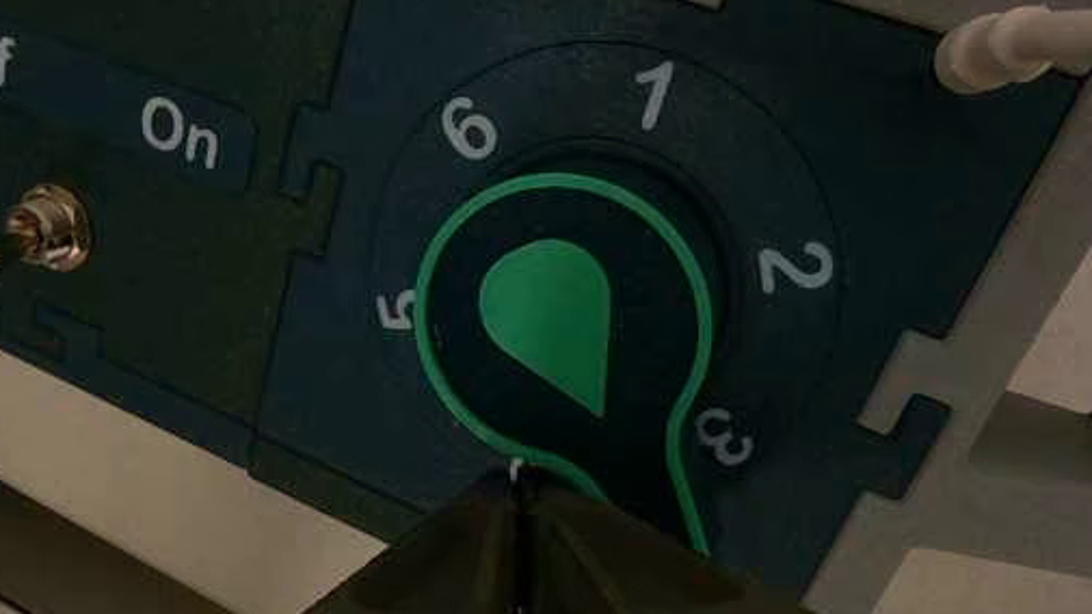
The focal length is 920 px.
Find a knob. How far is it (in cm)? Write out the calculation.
Location: (565, 336)
Edge pixels: (417, 344), (711, 358)
Span in the image = √((711 − 417)² + (358 − 344)²) = 294 px
Actual span ≈ 4.1 cm
Depth = focal length × actual span / span in the image = 920 × 4.1 / 294 = 12.8 cm
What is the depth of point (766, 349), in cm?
13.8
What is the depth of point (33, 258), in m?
0.173
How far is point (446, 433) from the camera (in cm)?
16.1
